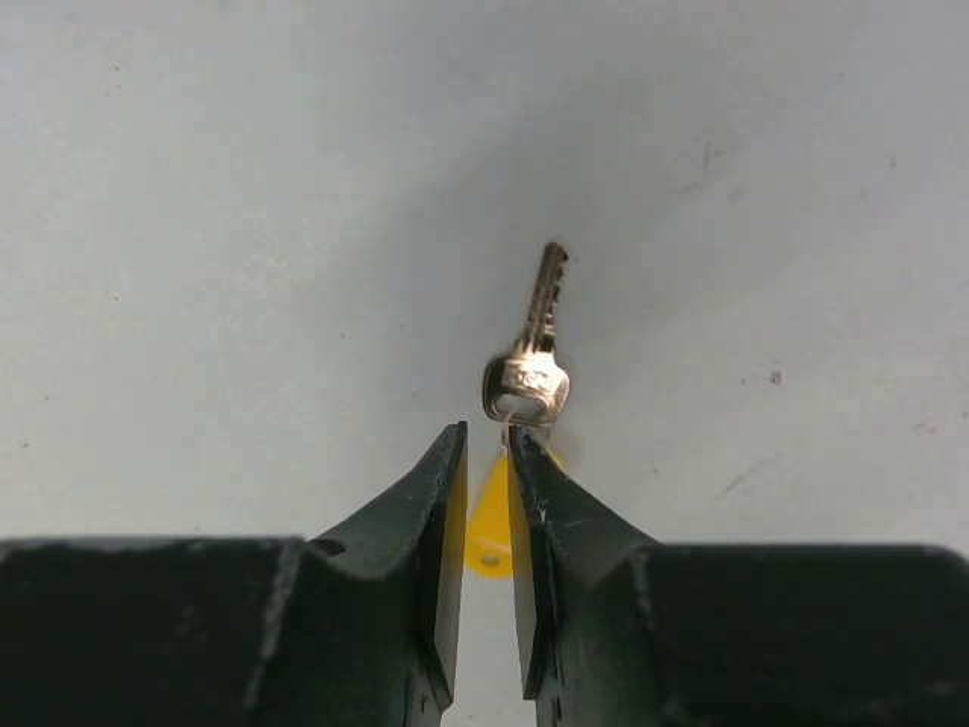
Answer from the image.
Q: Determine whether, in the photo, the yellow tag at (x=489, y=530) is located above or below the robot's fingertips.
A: below
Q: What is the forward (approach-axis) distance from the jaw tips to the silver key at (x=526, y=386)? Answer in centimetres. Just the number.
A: 2.3
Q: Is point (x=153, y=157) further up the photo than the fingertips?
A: yes
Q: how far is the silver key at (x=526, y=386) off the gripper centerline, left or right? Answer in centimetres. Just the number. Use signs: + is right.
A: 1.1
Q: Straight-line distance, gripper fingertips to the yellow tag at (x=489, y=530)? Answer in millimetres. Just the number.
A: 45
